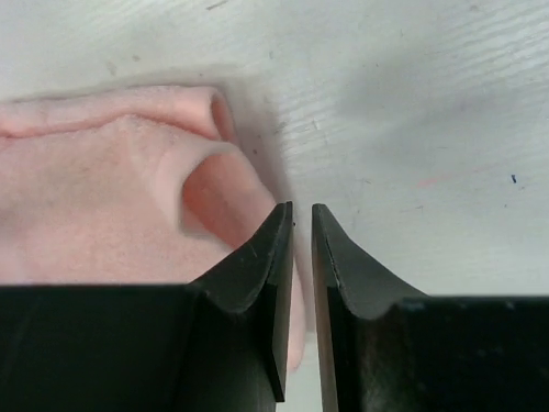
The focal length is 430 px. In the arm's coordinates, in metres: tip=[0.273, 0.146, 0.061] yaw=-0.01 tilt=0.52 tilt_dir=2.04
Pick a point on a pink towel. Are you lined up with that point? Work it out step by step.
Pink towel: at (124, 186)
Going straight down, the gripper lands at: (332, 156)
Offset right in the picture ≈ -0.097 m
Offset up in the picture ≈ -0.018 m
Picture right, in the arm's axes = (cos(yaw), sin(yaw)) = (cos(-0.01), sin(-0.01)) = (1.000, -0.010)
Picture up, in the arm's axes = (-sin(yaw), cos(yaw)) = (0.010, 1.000)
Move = offset right × picture right + offset up × picture up = -0.097 × (1.000, -0.010) + (-0.018) × (0.010, 1.000) = (-0.097, -0.017) m
Goal = tip + move = (0.273, 0.146) + (-0.097, -0.017) = (0.176, 0.129) m
Length of the move = √((-0.097)² + (-0.017)²) = 0.098 m
Lined up (within 0.02 m)? 0.098 ≥ 0.02, so no
